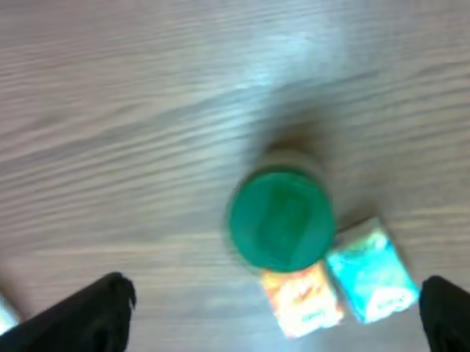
Seen from the camera, does reaching the green-lidded jar from its left put the hand between the teal packet near 365,264 and the green-lidded jar? no
To keep the green-lidded jar from colliding with the teal packet near 365,264, which sideways direction in the image should it not be moved, right or left? right
If you convert top-origin pixel y to y-up coordinates using y' = height - y, which has the larger y', the green-lidded jar or the orange packet near 300,291? the green-lidded jar
